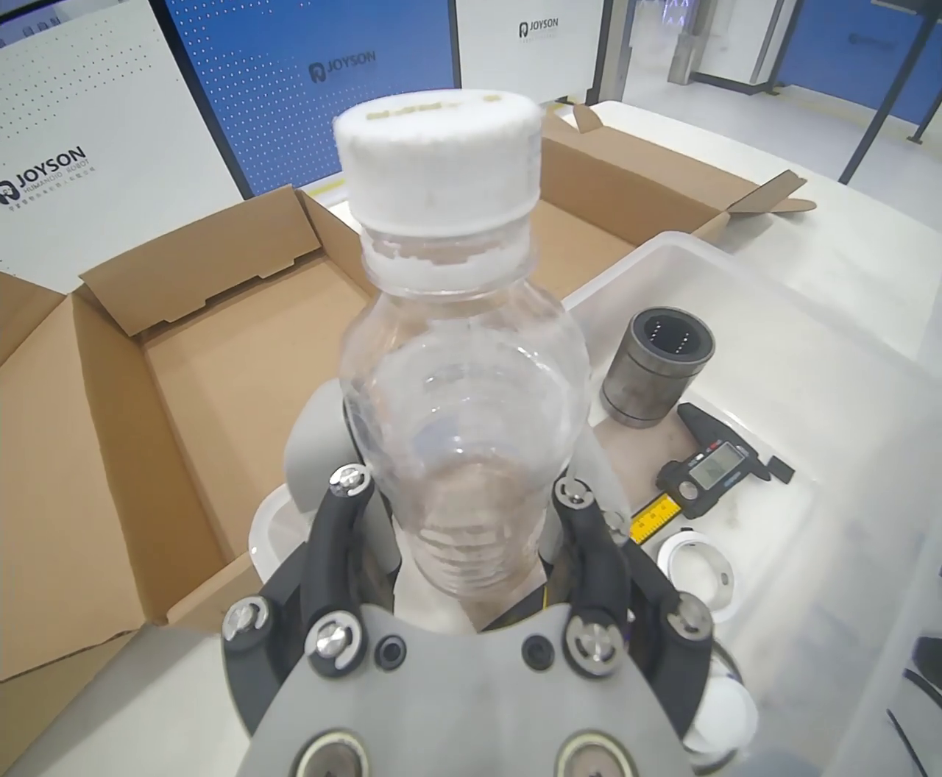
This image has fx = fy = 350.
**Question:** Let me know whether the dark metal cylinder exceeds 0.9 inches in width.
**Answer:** yes

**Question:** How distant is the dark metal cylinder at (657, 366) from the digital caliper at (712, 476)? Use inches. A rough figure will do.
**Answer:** about 3 inches

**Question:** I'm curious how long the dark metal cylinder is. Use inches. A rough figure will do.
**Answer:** about 3 inches

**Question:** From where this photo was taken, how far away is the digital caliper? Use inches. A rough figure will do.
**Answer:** about 9 inches

